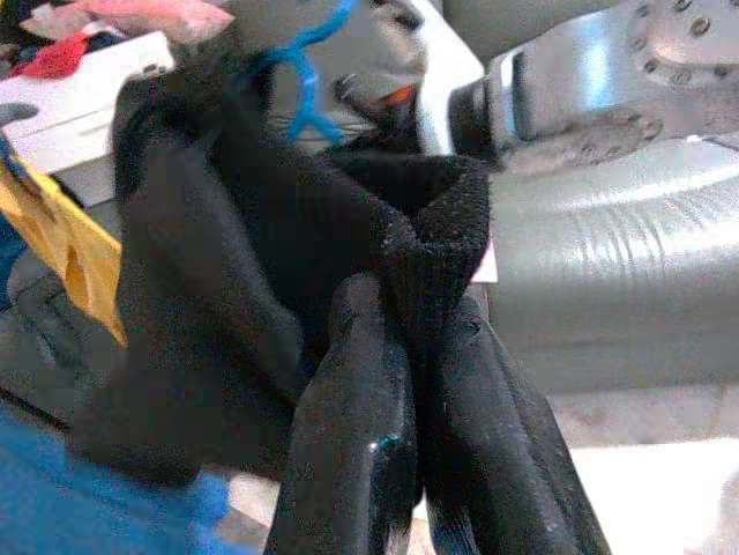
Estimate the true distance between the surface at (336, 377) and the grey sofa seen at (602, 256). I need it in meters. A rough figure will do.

0.82

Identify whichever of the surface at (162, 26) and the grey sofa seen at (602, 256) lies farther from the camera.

surface at (162, 26)

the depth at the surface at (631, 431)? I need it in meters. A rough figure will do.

0.91

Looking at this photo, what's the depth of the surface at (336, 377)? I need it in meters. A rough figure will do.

0.06

